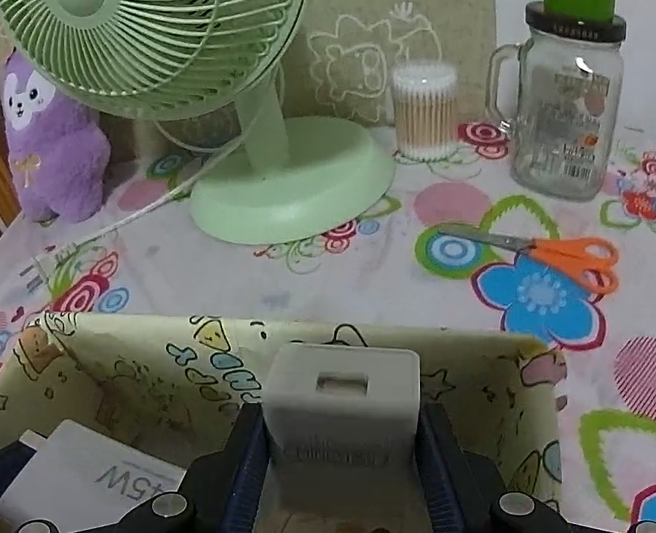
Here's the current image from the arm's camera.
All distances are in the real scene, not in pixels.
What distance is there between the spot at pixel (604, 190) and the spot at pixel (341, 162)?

0.22 metres

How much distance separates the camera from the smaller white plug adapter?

0.11 metres

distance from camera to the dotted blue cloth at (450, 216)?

I can't answer that: there isn't a dotted blue cloth in the photo.

